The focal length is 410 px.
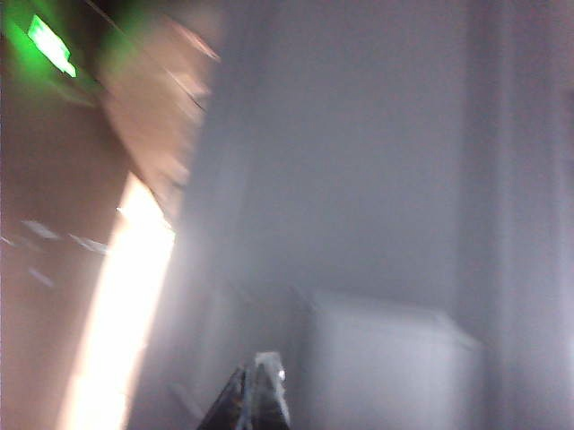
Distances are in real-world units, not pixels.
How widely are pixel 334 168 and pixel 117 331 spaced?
1.968 meters

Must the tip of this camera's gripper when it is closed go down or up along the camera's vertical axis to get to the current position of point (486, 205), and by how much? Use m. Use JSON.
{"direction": "up", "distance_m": 0.042}

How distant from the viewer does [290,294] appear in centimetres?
29.4

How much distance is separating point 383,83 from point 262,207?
0.138 metres

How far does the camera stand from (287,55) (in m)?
0.372

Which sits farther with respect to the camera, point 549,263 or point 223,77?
point 223,77

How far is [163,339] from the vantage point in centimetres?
31.8

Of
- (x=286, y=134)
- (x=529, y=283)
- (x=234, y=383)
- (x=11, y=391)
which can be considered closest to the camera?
(x=234, y=383)

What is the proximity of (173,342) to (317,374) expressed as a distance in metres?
0.120

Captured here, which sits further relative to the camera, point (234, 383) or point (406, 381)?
point (406, 381)

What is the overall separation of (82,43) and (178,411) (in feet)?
6.326

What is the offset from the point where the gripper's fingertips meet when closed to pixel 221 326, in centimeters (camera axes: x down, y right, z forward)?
(4.7, -4.3, 20.7)

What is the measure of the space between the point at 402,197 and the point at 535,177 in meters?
0.081

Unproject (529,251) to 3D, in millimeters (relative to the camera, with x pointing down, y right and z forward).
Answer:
(22, 138, 238)

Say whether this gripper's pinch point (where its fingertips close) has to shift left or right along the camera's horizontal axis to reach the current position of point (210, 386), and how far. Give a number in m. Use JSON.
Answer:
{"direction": "left", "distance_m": 0.049}

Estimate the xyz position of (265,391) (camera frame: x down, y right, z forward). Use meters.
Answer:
(0.037, -0.005, 0.084)

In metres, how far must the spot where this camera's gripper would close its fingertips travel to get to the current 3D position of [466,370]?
0.176

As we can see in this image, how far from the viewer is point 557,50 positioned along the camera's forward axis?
27.7 cm

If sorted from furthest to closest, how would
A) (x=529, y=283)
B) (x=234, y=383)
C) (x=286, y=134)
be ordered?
(x=286, y=134), (x=529, y=283), (x=234, y=383)

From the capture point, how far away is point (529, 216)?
0.801 feet

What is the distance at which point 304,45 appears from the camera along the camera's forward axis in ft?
1.209

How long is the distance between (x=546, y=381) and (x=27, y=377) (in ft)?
7.376

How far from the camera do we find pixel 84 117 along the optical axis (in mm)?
1932

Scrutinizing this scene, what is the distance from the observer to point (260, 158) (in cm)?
34.8

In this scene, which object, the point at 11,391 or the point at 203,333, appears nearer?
the point at 203,333

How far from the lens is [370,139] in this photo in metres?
0.313

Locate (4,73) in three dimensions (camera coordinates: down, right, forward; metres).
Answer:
(-0.631, -1.291, 1.824)
